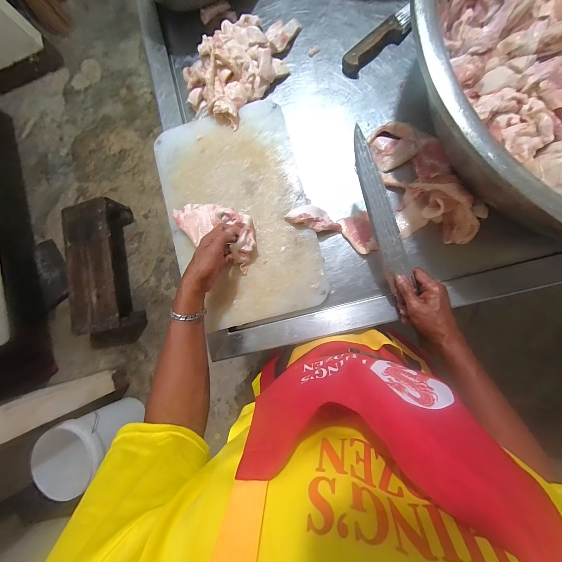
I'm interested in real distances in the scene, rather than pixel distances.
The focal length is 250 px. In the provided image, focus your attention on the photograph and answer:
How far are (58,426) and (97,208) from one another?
102.9cm

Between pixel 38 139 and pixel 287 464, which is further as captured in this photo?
pixel 38 139

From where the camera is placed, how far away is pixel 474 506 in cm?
15.5

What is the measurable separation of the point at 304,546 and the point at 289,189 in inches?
20.12

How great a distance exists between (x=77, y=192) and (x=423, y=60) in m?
2.023

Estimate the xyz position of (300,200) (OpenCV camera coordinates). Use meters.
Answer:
(0.042, -0.169, 0.514)

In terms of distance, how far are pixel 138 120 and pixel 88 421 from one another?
1.697 meters

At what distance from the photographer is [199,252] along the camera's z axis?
0.420 m

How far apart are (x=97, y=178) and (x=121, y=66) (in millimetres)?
774

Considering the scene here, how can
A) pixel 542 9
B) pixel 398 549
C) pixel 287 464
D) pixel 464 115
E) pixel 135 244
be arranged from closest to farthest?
pixel 398 549
pixel 287 464
pixel 464 115
pixel 542 9
pixel 135 244

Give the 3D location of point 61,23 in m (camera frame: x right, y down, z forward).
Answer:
(-1.424, -1.671, 1.598)

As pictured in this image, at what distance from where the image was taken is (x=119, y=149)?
59.76 inches

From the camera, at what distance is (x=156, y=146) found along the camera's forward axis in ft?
1.795

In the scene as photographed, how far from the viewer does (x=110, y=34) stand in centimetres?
157.2

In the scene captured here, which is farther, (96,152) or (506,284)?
(96,152)

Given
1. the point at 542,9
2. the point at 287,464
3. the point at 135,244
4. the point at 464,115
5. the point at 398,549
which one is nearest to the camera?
the point at 398,549

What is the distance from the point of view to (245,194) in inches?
20.73

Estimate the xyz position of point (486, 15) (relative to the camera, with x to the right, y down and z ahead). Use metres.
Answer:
(0.366, -0.473, 0.432)

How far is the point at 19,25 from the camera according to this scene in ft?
4.573

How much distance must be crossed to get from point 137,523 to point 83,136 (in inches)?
83.21

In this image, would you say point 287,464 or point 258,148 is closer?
point 287,464

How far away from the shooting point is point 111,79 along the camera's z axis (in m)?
1.645

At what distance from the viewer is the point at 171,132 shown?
546mm
